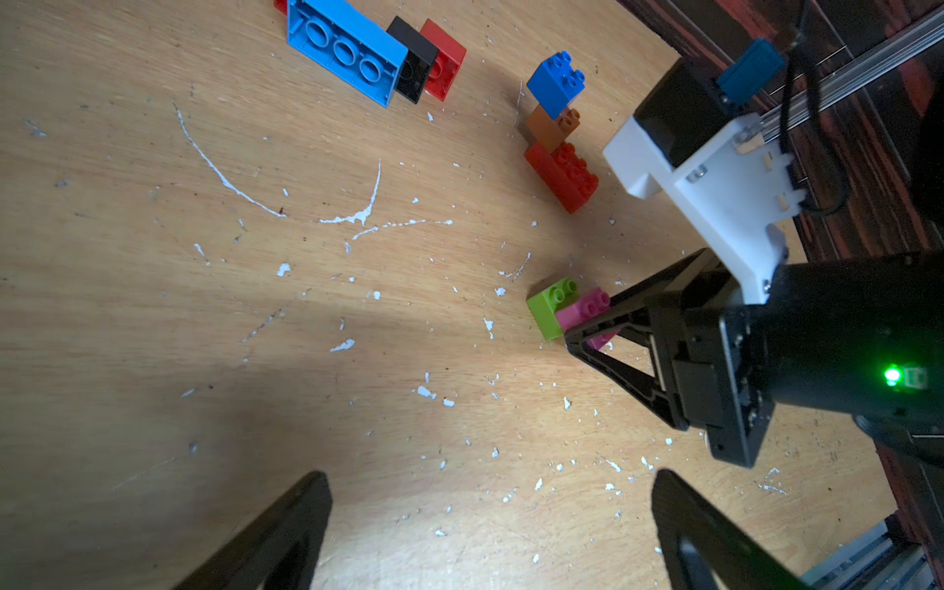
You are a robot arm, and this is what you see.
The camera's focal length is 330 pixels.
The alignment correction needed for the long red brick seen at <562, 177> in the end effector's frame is 2.6 inches right and 1.9 inches up.
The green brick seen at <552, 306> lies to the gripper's right.
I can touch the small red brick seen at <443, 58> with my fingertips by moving 1.1 inches left, 4.9 inches up and 8.5 inches forward.
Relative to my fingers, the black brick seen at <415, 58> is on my left.
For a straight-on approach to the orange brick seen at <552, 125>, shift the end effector 2.1 inches right and 3.3 inches up.
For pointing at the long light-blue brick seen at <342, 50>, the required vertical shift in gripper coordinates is up.
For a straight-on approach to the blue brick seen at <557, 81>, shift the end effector 2.1 inches right and 4.4 inches up.
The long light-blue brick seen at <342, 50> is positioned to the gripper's left.
